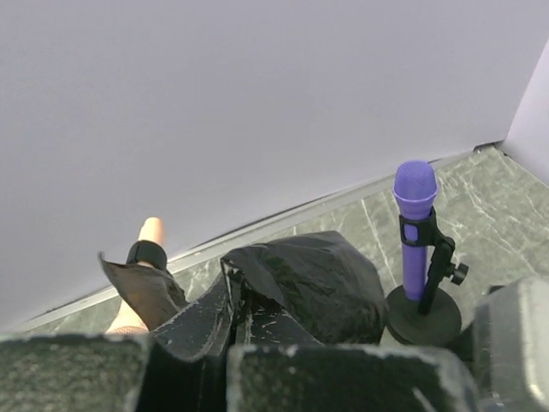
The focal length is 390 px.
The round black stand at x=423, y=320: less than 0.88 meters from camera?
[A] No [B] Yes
B
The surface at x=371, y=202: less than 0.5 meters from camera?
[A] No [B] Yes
A
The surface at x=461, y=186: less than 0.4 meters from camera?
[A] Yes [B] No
B
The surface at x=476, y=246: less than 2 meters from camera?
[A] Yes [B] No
A
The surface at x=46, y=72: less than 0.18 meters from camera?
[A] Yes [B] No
B
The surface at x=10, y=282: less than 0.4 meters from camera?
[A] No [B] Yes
A
